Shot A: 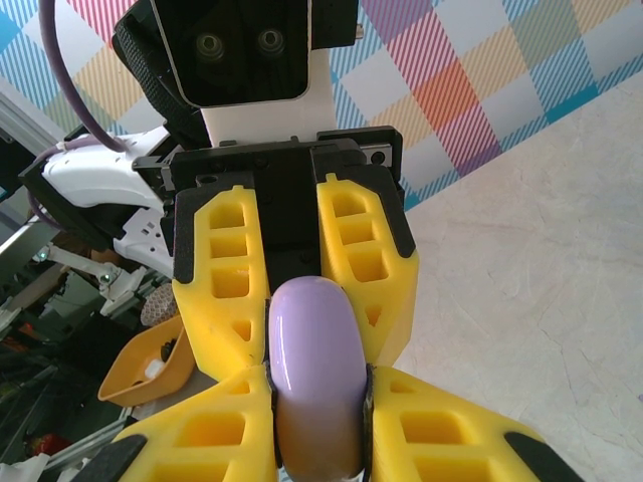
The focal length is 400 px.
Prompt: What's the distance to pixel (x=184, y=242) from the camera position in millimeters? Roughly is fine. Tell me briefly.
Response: Somewhere near 116 mm.

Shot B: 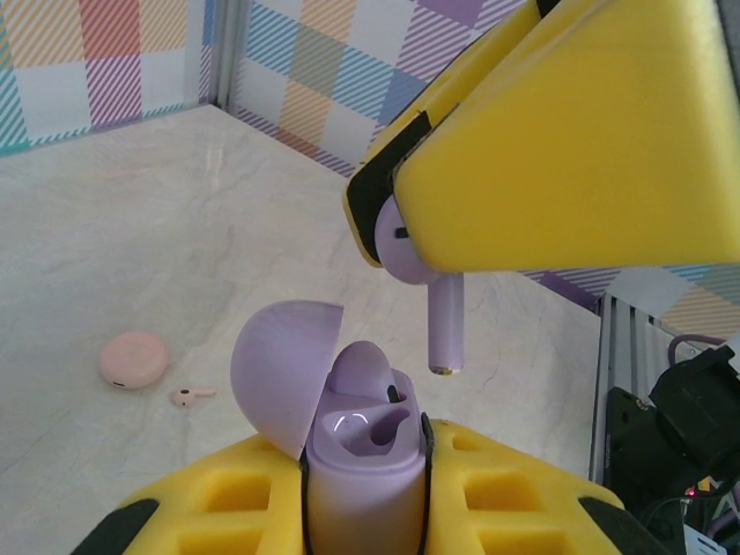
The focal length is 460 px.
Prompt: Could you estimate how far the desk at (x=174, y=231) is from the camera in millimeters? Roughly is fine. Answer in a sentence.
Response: It's roughly 504 mm from the lens.

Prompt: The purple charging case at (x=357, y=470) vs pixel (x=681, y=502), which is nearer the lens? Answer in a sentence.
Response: It's the purple charging case at (x=357, y=470).

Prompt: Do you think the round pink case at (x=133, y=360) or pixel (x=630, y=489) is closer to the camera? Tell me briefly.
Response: Looks like the round pink case at (x=133, y=360).

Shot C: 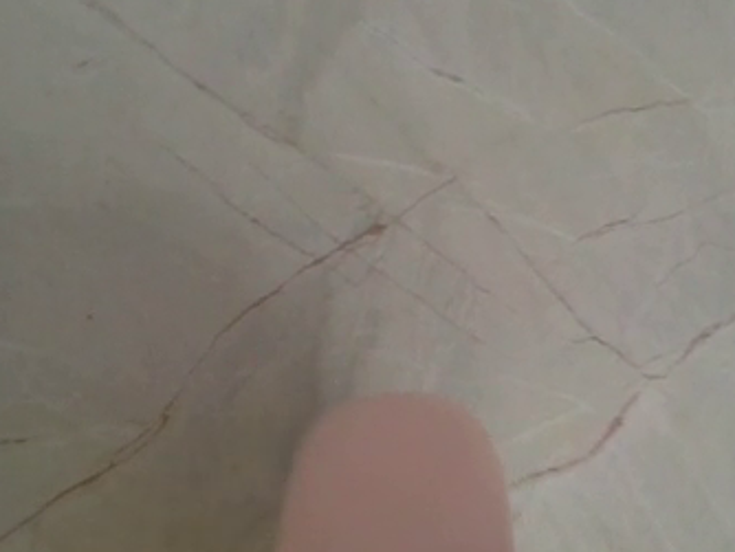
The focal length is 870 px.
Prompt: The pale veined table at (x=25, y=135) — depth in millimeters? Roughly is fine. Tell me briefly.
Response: Approximately 93 mm.

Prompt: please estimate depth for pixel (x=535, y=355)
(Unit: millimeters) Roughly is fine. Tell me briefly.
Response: 128 mm or so.

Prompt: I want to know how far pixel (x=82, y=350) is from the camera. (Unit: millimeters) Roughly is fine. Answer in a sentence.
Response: The camera is 96 mm from pixel (x=82, y=350).

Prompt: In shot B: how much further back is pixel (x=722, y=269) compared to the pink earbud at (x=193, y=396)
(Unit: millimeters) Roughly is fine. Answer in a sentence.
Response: My estimate is 261 mm.

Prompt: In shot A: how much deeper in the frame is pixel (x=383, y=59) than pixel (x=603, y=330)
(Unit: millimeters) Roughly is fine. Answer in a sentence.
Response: That's about 252 mm.

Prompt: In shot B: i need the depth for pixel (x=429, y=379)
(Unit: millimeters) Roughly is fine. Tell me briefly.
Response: About 455 mm.

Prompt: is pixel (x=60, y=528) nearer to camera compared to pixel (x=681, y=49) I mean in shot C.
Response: Yep.

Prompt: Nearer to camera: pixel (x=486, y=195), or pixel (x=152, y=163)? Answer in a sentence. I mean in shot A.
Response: Pixel (x=152, y=163) is in front.

